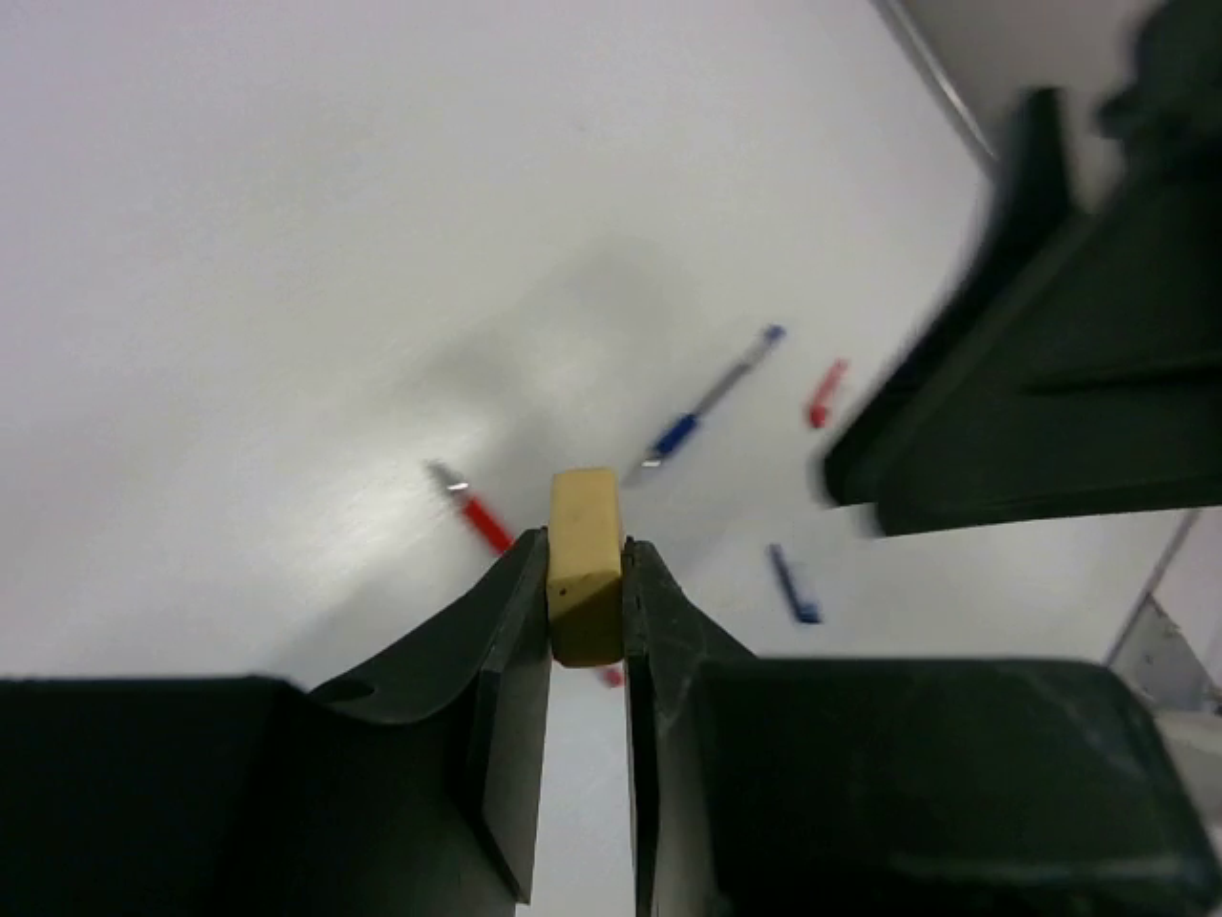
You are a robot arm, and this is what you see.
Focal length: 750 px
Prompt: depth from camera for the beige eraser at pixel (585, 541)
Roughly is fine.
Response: 13 cm

